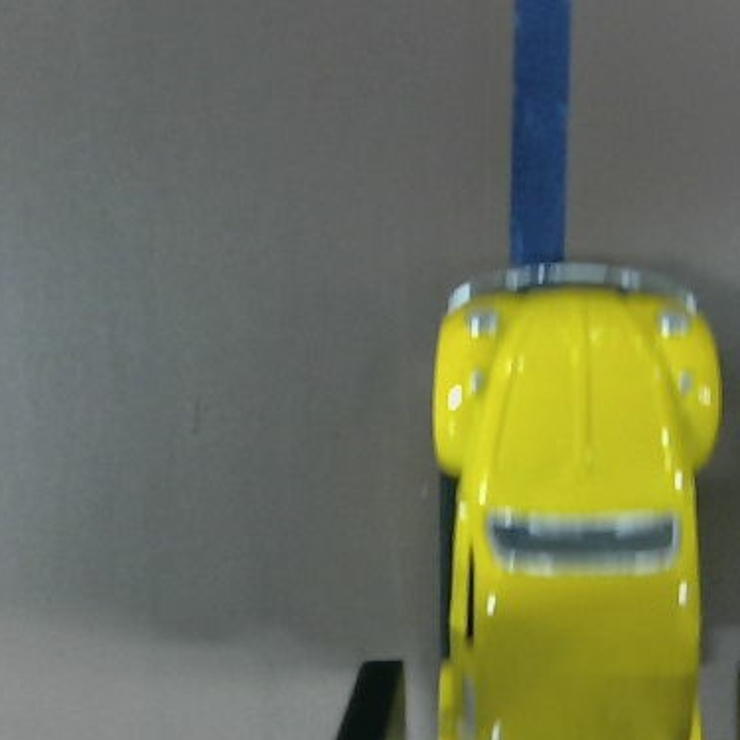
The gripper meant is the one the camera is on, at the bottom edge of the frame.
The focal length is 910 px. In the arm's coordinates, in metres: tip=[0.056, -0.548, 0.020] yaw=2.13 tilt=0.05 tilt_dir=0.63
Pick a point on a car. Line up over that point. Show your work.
Car: at (575, 579)
Spot straight below the gripper: (569, 709)
Gap right in the image ≈ -0.001 m
Gap up in the image ≈ 0.031 m
Image right, in the arm's axes = (cos(yaw), sin(yaw)) = (cos(2.13), sin(2.13)) = (-0.531, 0.848)
Image up, in the arm's axes = (-sin(yaw), cos(yaw)) = (-0.848, -0.531)
Move = gap right × image right + gap up × image up = -0.001 × (-0.531, 0.848) + 0.031 × (-0.848, -0.531) = (-0.026, -0.017) m
New position = tip + move = (0.056, -0.548) + (-0.026, -0.017) = (0.030, -0.565) m
Distance to move = √((-0.026)² + (-0.017)²) = 0.031 m
Lined up already (within 0.02 m)? 0.031 ≥ 0.02, so no
